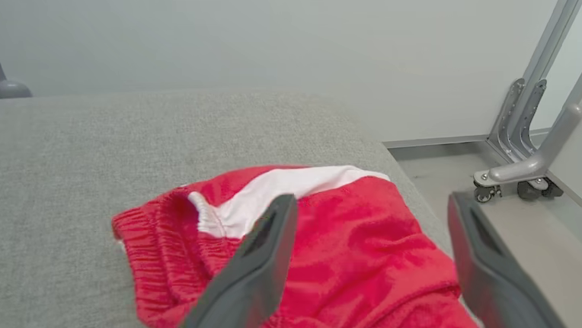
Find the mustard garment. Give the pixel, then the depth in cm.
The camera can't see the mustard garment from here.
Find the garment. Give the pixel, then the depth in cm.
column 353, row 276, 17 cm
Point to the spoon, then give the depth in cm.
I don't see the spoon anywhere in the frame.
